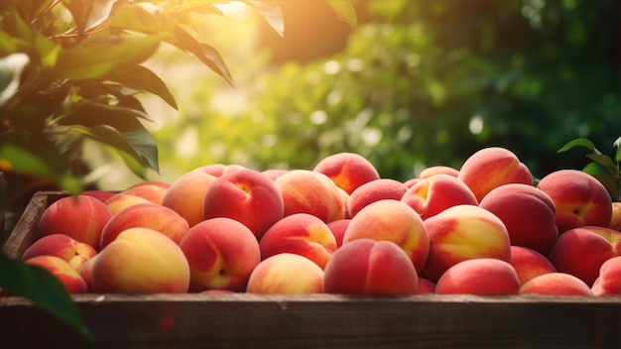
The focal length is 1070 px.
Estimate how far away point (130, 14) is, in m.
0.86
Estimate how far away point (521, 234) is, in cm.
99.9
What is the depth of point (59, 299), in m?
0.75
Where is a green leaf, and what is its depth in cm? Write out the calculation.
Position in the image: (105, 57)
Edges: (55, 71), (159, 44)
Size in the image = √((159 − 55)² + (71 − 44)²) = 107 px
True size ≈ 7.8 cm
Depth = focal length × true size ÷ size in the image = 1070 × 7.8 ÷ 107 = 78.0 cm
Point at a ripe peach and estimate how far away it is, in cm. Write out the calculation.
Position in the image: (141, 265)
Edges: (92, 266), (187, 264)
Size in the image = √((187 − 92)² + (266 − 264)²) = 95 px
True size ≈ 7.6 cm
Depth = focal length × true size ÷ size in the image = 1070 × 7.6 ÷ 95 = 85.6 cm
